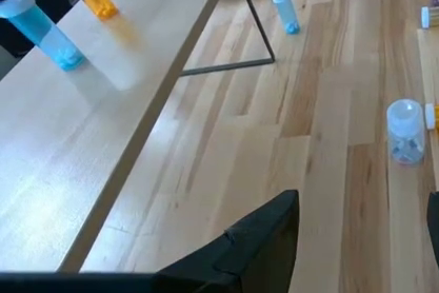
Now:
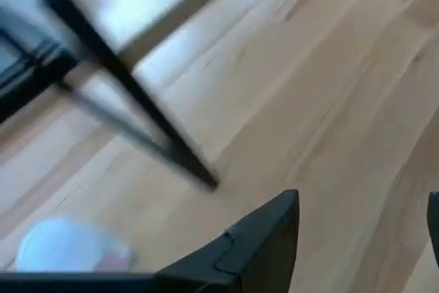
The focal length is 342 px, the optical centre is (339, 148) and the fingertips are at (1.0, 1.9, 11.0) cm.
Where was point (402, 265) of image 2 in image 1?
out of view
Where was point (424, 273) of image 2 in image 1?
out of view
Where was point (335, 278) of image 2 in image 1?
out of view
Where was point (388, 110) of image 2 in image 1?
[306, 212]
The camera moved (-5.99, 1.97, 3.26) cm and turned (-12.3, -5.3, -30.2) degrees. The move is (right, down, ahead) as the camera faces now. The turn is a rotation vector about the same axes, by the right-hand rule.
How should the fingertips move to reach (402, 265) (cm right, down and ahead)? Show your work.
Same point in image 1: out of view, so can't triangulate
Depth by eye ≈ 24.2 cm
Right of the camera = (x - centre x) × depth / focal length = (402 - 339) × 24.2 / 342 = 4.5 cm
Down from the camera = (y - centre y) × depth / focal length = (265 - 148) × 24.2 / 342 = 8.3 cm
From the fingertips = (right, down, depth) - fingertips = (4.5, 8.3, 24.2) - (1.0, 1.9, 11.0) = (3.5, 6.4, 13.2) cm
Between the fingers? no
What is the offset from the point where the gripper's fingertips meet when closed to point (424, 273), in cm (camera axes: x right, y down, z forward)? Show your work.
Same point in image 1: out of view, so can't triangulate
Depth by eye ≈ 24.0 cm
Right of the camera = (x - centre x) × depth / focal length = (424 - 339) × 24.0 / 342 = 6.0 cm
Down from the camera = (y - centre y) × depth / focal length = (273 - 148) × 24.0 / 342 = 8.8 cm
From the fingertips = (right, down, depth) - fingertips = (6.0, 8.8, 24.0) - (1.0, 1.9, 11.0) = (5.0, 6.9, 13.0) cm
Between the fingers? no
